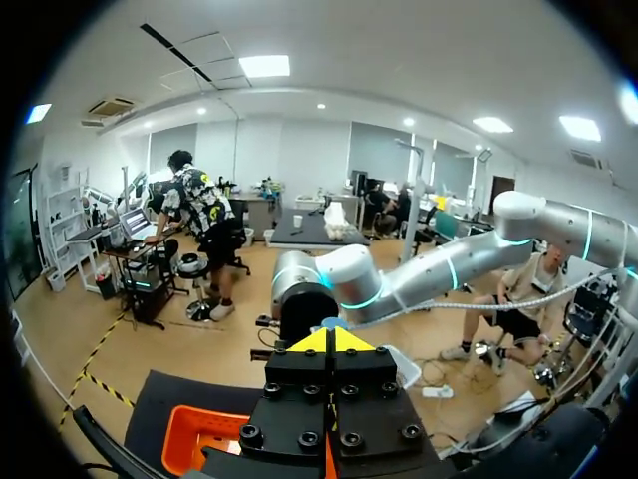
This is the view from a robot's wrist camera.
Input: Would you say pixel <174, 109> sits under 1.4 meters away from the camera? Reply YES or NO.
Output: NO
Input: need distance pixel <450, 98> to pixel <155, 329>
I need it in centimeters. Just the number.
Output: 451.2
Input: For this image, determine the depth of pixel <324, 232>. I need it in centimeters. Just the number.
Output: 166.9
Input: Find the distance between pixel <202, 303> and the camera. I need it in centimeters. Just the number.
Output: 167.5
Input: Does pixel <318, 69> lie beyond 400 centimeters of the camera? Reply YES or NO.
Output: NO
